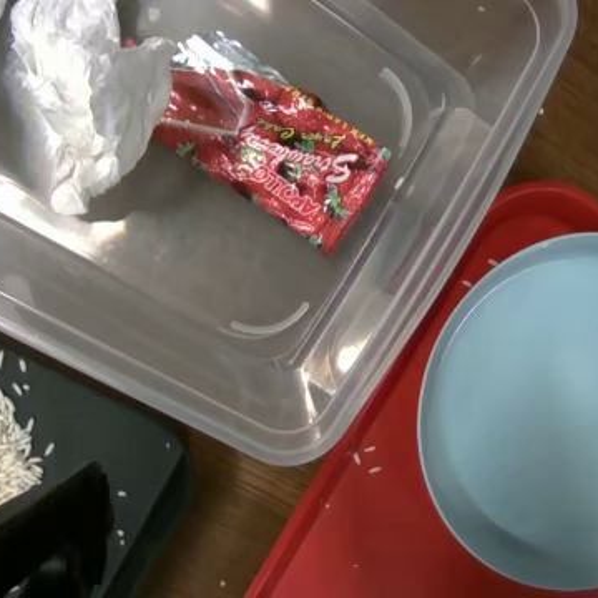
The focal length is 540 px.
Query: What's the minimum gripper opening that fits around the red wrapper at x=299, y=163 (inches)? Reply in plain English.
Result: For the red wrapper at x=299, y=163, the width is 2.0 in.
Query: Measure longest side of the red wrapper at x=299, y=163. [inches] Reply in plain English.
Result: Tip to tip, the red wrapper at x=299, y=163 measures about 3.8 in.
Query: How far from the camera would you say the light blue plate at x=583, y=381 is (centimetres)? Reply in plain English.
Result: The estimated depth of the light blue plate at x=583, y=381 from the camera is 29.4 cm.
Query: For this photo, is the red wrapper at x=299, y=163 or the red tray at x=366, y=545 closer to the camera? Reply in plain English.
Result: Between the red wrapper at x=299, y=163 and the red tray at x=366, y=545, the one that comes first in depth is the red wrapper.
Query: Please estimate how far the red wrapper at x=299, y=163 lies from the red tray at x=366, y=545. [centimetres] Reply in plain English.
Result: Measured point to point, the red wrapper at x=299, y=163 and the red tray at x=366, y=545 are 19.3 cm apart.
